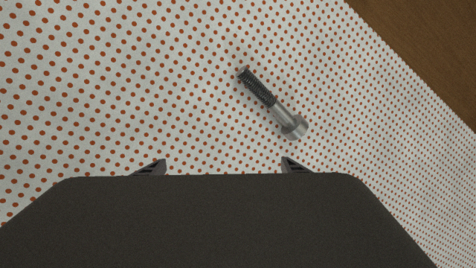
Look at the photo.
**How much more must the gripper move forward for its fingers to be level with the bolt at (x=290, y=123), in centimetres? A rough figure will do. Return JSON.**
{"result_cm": 15}

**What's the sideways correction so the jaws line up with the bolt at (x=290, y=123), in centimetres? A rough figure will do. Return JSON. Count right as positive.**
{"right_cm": 7}

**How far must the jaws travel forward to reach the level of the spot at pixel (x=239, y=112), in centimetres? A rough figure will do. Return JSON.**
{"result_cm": 15}

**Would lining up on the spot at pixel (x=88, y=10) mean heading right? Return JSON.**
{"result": false}

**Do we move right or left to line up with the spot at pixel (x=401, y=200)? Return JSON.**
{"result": "right"}

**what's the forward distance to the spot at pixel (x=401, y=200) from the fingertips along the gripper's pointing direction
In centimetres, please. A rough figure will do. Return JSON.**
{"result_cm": 22}

